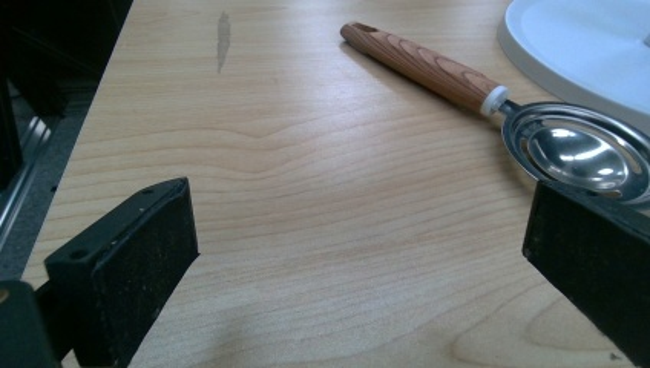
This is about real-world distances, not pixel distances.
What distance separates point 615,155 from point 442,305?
119mm

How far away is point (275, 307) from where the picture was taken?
0.383 feet

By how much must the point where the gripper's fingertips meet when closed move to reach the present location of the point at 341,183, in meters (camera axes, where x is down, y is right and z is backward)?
(-0.007, -0.002, -0.043)

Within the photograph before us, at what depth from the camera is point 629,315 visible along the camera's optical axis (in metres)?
0.065

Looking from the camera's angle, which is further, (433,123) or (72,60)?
(72,60)

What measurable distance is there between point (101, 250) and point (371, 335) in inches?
3.43

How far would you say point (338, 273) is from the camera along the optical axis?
126 mm

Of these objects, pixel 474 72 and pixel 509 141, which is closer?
pixel 509 141

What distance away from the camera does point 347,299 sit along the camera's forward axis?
120 mm

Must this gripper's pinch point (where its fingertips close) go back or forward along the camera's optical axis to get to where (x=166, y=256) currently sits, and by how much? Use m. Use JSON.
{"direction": "back", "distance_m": 0.037}

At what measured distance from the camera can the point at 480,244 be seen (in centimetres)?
13.6

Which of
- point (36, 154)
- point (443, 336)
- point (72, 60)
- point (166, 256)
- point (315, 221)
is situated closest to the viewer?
point (166, 256)

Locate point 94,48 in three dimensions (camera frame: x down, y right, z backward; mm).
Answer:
(-482, -817, -1173)

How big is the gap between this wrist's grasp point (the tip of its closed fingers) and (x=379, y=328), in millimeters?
44

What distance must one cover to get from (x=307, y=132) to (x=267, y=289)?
0.087 meters

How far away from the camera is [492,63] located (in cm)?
23.1

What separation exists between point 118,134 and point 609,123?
25.2 centimetres

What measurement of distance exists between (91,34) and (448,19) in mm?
1305

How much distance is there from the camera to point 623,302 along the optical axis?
66 mm

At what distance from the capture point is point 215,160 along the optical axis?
0.532ft

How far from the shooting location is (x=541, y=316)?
0.118 m

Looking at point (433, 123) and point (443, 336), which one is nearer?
point (443, 336)

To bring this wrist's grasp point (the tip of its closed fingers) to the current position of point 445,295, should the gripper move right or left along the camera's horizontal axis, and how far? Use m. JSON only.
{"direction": "right", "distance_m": 0.034}

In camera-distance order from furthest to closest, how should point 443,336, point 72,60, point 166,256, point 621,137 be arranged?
1. point 72,60
2. point 621,137
3. point 443,336
4. point 166,256

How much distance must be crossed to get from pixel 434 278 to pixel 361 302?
3.0cm

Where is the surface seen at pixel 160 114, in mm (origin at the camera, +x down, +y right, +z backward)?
(-38, -91, -184)

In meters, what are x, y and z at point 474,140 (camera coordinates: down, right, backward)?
(-0.023, 0.081, -0.178)
